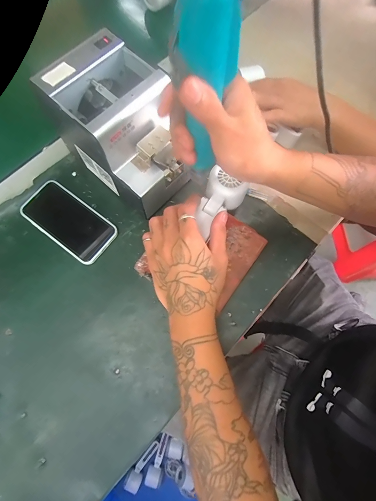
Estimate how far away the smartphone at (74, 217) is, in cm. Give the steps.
Edges: (34, 193), (105, 249)
Real size across the line of sight ≈ 14.1 cm
Size in pixels = √((105 − 34)² + (249 − 193)²) = 90 px
Focal length ≈ 270 px
Distance from the camera = focal length × real size / size in pixels = 270 × 14.1 / 90 = 42.3 cm
